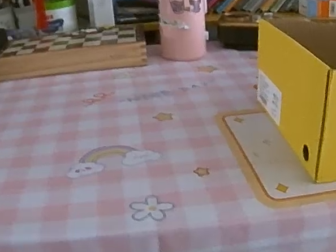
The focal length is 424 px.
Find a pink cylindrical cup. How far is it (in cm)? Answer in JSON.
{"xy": [180, 13], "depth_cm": 71.7}
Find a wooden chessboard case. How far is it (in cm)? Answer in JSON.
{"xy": [68, 50], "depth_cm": 72.7}
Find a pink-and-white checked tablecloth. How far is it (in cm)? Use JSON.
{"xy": [58, 164], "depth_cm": 46.8}
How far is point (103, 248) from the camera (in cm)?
36.4
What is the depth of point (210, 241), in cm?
36.5
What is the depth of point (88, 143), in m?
0.51
